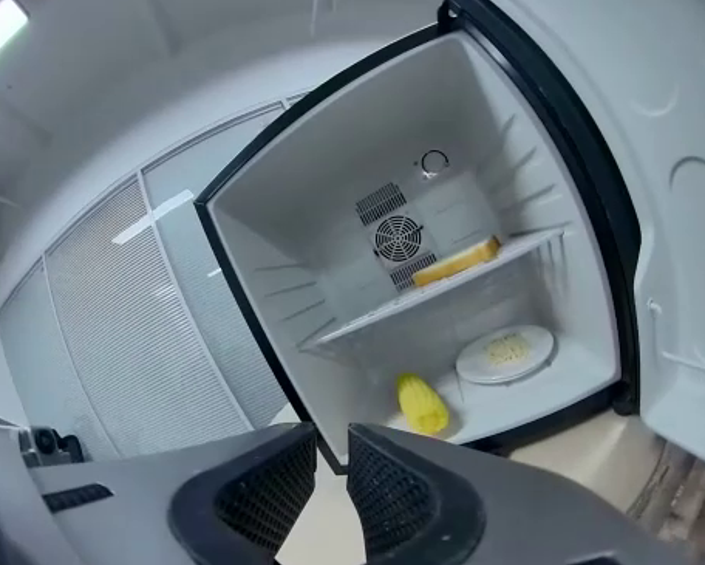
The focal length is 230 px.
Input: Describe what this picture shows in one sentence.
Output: A gripper with dark, textured fingers is in front of an open small fridge that holds a slice of bread on a shelf, with a yellow corn-like item and a white plate below it.
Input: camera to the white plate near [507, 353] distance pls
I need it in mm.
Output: 308
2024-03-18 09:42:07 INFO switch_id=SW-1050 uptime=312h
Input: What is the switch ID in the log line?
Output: SW-1050
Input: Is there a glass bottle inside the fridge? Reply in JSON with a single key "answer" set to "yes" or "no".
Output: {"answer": "no"}
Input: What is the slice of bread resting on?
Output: A white fridge shelf
